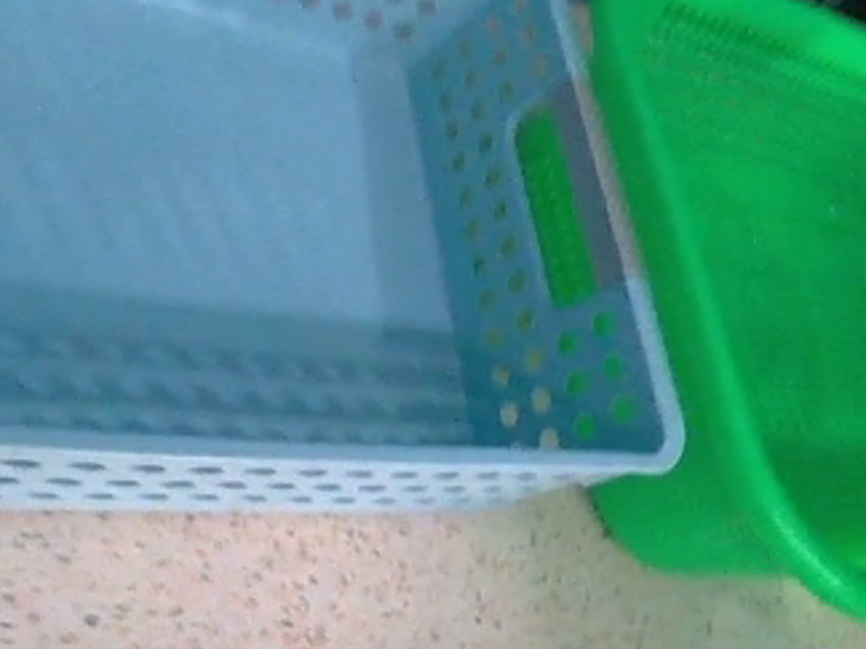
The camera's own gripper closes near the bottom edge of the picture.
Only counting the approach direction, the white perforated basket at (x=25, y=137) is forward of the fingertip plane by 23.7 centimetres.
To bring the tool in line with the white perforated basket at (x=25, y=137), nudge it left.
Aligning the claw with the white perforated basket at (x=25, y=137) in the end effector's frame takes 11.6 centimetres left and 3.9 centimetres down.
